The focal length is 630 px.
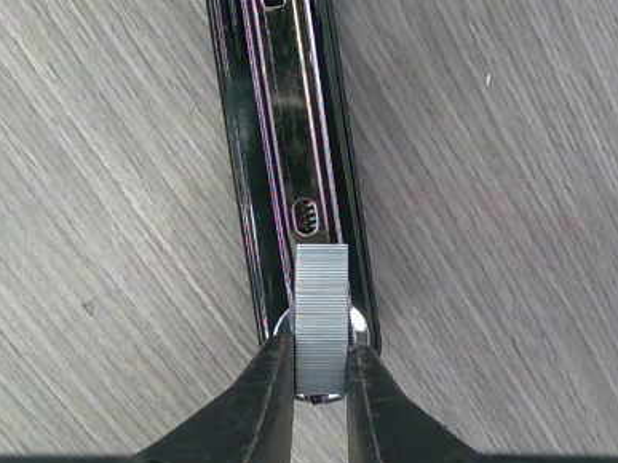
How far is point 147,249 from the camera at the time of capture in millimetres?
182

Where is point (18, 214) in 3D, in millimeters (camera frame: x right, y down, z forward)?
(-81, -4, 178)

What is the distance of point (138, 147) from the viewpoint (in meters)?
0.177

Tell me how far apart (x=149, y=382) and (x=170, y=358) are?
1.0 centimetres

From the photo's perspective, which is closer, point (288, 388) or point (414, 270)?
point (288, 388)

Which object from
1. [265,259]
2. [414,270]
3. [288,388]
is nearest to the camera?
[288,388]

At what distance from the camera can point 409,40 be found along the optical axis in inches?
7.03

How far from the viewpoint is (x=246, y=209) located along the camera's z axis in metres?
0.169

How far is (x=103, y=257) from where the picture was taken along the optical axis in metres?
0.182

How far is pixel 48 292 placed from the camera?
182mm

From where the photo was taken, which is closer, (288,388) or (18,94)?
(288,388)

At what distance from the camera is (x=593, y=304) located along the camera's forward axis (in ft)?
0.644

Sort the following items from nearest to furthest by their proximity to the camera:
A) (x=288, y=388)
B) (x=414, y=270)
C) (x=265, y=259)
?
(x=288, y=388), (x=265, y=259), (x=414, y=270)

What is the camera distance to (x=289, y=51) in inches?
5.89

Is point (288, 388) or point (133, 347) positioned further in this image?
point (133, 347)

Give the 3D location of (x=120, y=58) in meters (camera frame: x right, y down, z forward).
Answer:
(-0.050, -0.046, 0.173)

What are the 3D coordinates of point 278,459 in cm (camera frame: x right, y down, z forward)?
(-0.5, 3.6, 9.8)

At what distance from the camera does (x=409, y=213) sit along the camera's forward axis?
0.612ft

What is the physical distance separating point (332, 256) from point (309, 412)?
0.246 ft

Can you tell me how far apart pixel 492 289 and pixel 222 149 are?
9.2cm

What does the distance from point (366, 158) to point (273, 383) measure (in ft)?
0.294

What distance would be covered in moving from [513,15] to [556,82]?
0.023 meters

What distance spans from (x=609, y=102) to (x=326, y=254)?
10.6cm
